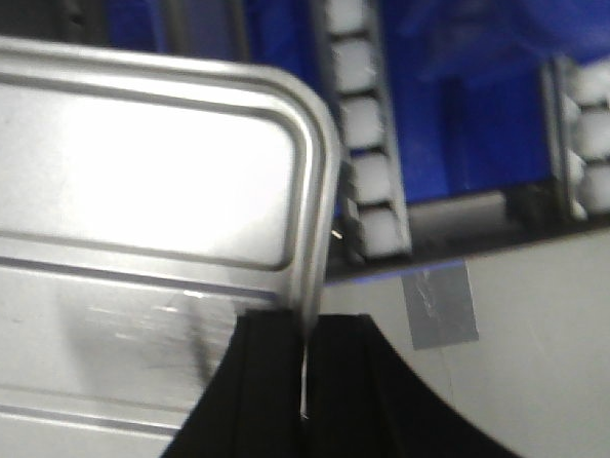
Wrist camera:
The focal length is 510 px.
Give me the range from the camera to point (x=237, y=83). 4.6 in
Relative to the camera, is point (x=375, y=93) nearer than point (x=144, y=135)? no
So how far is point (x=334, y=54) from point (x=144, y=135)? 7.5 in
